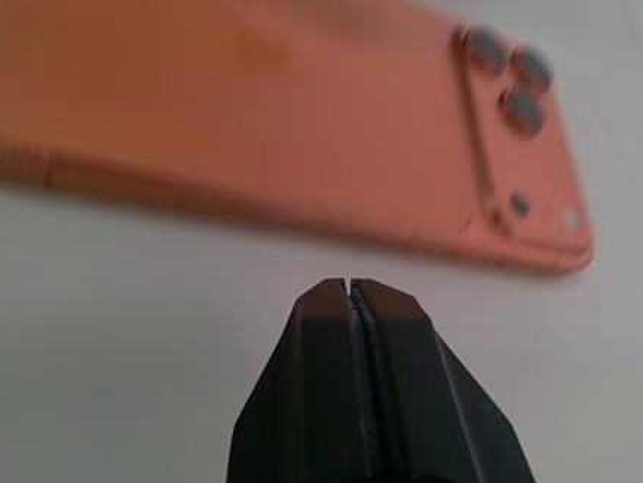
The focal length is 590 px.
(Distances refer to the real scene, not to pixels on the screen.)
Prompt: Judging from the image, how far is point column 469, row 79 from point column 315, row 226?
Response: 8.5 centimetres

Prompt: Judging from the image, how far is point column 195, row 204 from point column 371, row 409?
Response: 7.0 centimetres

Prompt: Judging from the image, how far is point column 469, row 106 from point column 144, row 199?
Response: 11.2 centimetres

